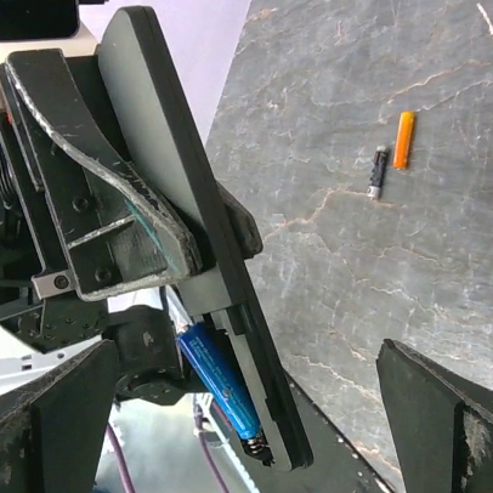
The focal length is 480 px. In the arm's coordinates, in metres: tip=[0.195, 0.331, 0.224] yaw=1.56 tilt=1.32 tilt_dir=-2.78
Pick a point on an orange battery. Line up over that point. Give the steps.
Orange battery: at (407, 118)
Going straight down, the gripper lands at: (245, 350)
Gap right in the image ≈ -0.068 m (measured parallel to the ground, though from here the point appears right of the landing spot)
Gap up in the image ≈ 0.198 m
Image right, in the arm's axes = (cos(yaw), sin(yaw)) = (cos(1.56), sin(1.56)) = (0.011, 1.000)
Image up, in the arm's axes = (-sin(yaw), cos(yaw)) = (-1.000, 0.011)
Move = gap right * image right + gap up * image up = -0.068 * (0.011, 1.000) + 0.198 * (-1.000, 0.011) = (-0.199, -0.066) m
Target = tip + move = (0.195, 0.331) + (-0.199, -0.066) = (-0.004, 0.265) m
Distance to move = sqrt((-0.199)^2 + (-0.066)^2) = 0.210 m
Already lined up (within 0.02 m)? 0.210 >= 0.02, so no
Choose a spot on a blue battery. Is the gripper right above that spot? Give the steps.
Blue battery: at (197, 345)
Going straight down, the gripper lands at: (245, 350)
Gap right in the image ≈ -0.015 m
Gap up in the image ≈ 0.003 m
Image right, in the arm's axes = (cos(yaw), sin(yaw)) = (cos(1.56), sin(1.56)) = (0.011, 1.000)
Image up, in the arm's axes = (-sin(yaw), cos(yaw)) = (-1.000, 0.011)
Move = gap right * image right + gap up * image up = -0.015 * (0.011, 1.000) + 0.003 * (-1.000, 0.011) = (-0.003, -0.015) m
Target = tip + move = (0.195, 0.331) + (-0.003, -0.015) = (0.192, 0.316) m
Distance to move = sqrt((-0.003)^2 + (-0.015)^2) = 0.015 m
Lined up (within 0.02 m)? 0.015 < 0.02, so yes
